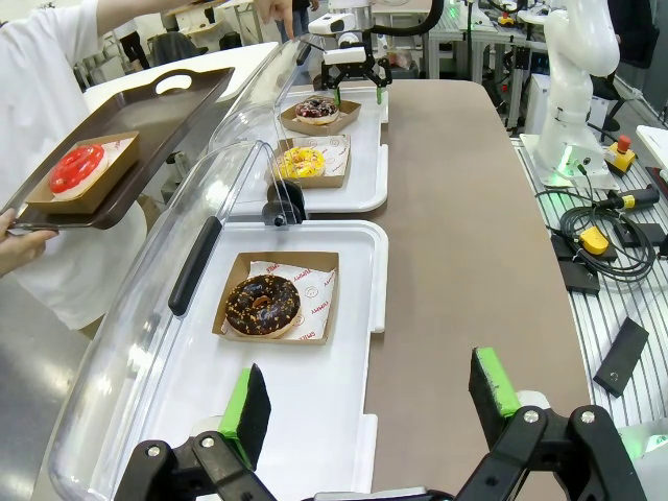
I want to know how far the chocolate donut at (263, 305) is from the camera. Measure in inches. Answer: 17.8 inches
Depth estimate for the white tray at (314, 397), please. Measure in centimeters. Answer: 39.4 centimeters
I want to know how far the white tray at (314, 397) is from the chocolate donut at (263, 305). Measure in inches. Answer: 5.0 inches
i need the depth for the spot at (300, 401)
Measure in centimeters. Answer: 39.2 centimeters
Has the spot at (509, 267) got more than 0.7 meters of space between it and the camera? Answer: Nope
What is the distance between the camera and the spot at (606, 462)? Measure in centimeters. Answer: 6.3 centimeters
